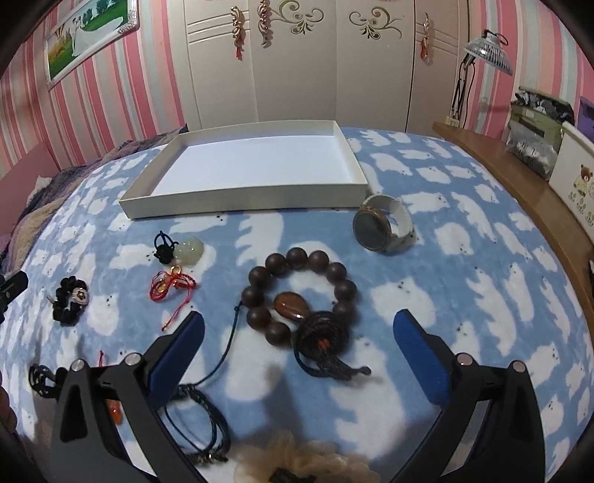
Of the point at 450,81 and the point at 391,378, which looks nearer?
the point at 391,378

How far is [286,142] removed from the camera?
0.398m

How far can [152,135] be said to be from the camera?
4.954 ft

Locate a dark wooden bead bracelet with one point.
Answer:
[345,288]

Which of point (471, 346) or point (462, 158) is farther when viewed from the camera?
point (462, 158)

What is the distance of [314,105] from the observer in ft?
3.249

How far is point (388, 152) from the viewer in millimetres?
366

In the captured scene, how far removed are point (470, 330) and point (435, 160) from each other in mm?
328

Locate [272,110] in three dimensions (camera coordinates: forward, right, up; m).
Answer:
(0.999, -0.126, 0.669)

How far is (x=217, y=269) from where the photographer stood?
0.677ft

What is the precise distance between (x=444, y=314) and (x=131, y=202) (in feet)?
1.233

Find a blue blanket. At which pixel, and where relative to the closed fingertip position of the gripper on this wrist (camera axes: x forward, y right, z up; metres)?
(463, 308), offset (0.036, 0.154, -0.024)

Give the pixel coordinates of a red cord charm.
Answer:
(169, 282)

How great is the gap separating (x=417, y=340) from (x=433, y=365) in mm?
16

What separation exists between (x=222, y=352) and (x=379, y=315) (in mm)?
127

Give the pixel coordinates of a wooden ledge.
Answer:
(520,185)

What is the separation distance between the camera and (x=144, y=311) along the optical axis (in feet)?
0.565

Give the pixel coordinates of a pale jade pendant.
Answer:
(189, 246)

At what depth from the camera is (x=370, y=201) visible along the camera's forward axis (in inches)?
9.28

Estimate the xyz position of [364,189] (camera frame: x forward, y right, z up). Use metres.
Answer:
(0.243, 0.075, 0.061)

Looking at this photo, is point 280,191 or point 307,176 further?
point 307,176

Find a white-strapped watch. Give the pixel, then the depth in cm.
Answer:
(382, 224), 19.8 cm

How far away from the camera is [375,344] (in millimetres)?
154
